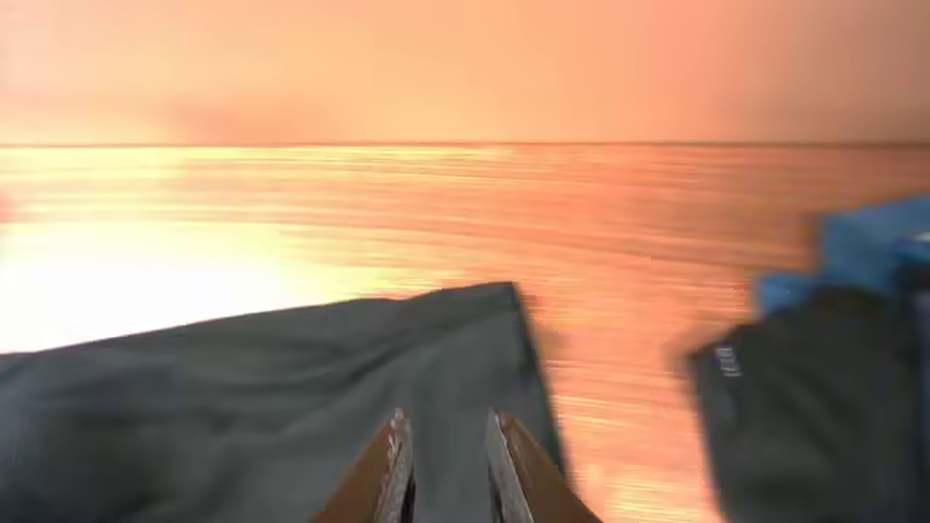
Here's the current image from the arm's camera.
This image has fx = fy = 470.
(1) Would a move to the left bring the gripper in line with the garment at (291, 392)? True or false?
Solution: true
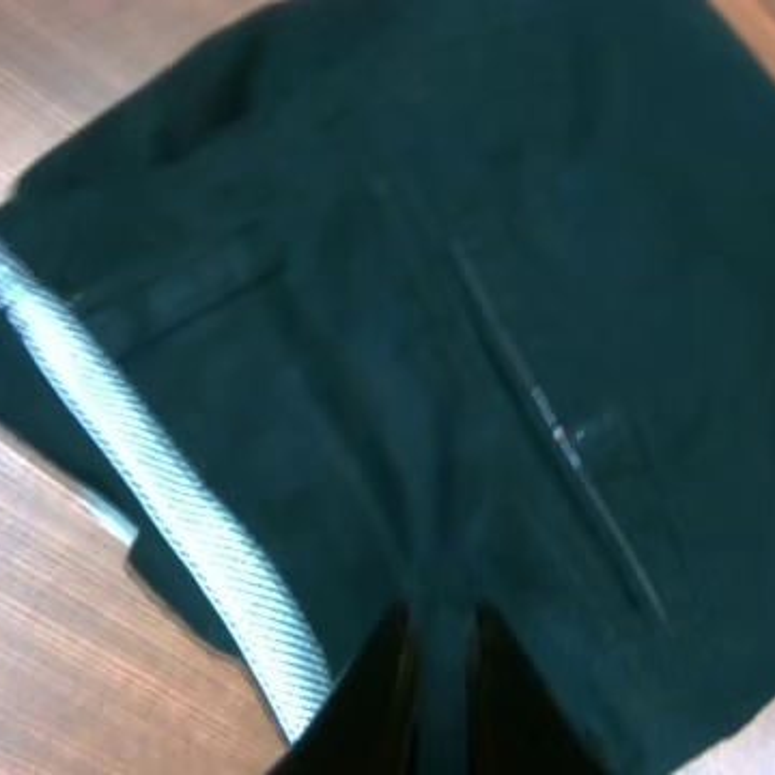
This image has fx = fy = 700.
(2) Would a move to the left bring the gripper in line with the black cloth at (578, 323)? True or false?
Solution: false
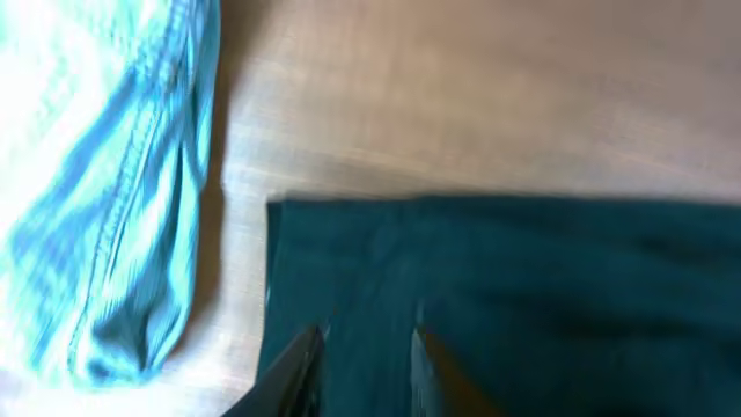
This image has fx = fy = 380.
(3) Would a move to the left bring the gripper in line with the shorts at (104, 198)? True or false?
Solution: true
